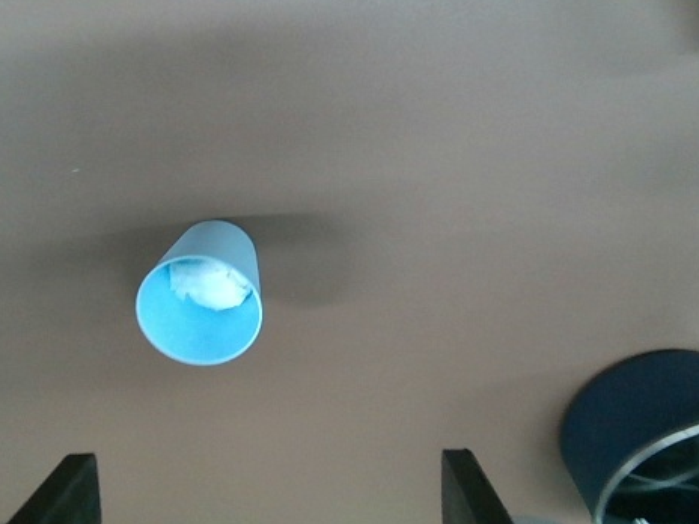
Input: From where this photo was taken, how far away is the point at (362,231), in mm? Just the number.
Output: 422
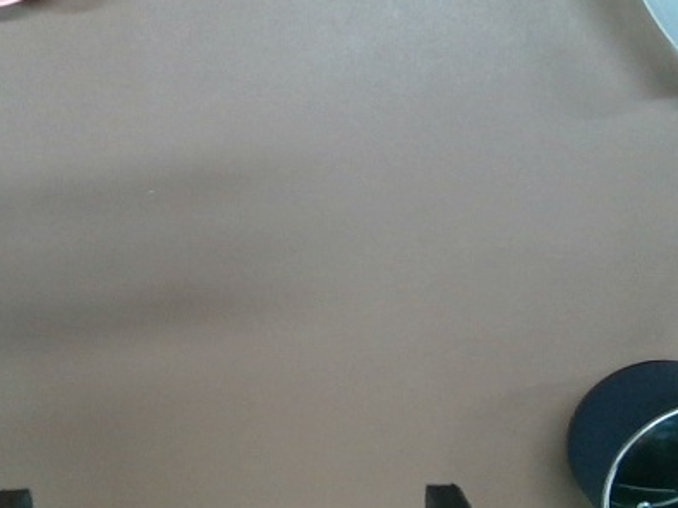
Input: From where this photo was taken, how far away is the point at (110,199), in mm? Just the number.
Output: 548
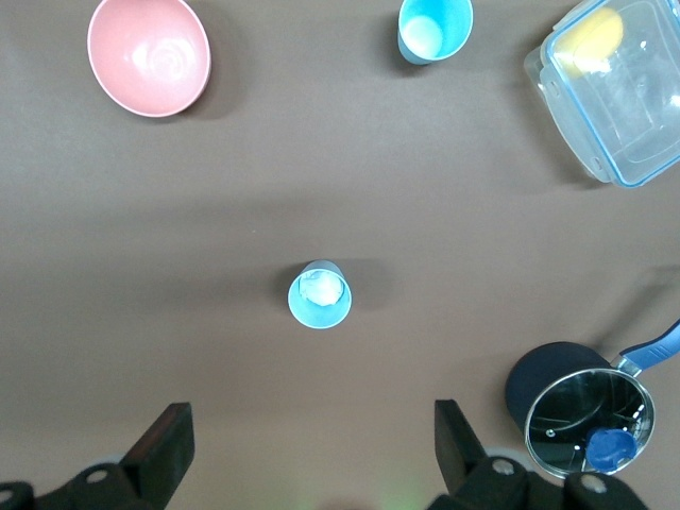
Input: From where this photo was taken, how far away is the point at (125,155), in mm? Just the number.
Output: 537
